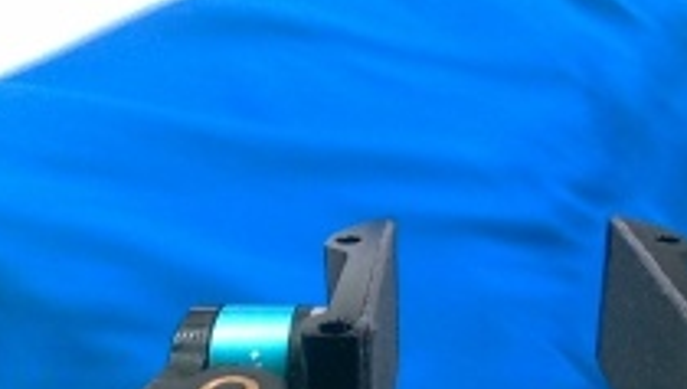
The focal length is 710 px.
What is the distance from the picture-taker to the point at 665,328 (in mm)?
84

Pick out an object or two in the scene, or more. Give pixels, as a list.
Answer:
- blue fabric (240, 125)

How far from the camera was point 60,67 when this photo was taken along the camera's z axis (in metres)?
0.24

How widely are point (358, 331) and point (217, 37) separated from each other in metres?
0.20

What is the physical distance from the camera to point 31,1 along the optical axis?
10.05 inches

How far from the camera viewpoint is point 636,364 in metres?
0.10

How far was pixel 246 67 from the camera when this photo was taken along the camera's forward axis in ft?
0.86

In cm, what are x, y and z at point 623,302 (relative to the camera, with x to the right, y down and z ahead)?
(4.3, 1.7, 10.4)

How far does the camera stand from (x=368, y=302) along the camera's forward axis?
0.286 ft

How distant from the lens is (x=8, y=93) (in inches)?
8.71

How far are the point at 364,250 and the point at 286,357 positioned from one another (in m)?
0.02

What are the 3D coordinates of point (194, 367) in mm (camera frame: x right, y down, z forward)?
(-17, 20, 84)

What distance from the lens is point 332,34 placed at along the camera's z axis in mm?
280

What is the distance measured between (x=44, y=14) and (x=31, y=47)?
18 millimetres
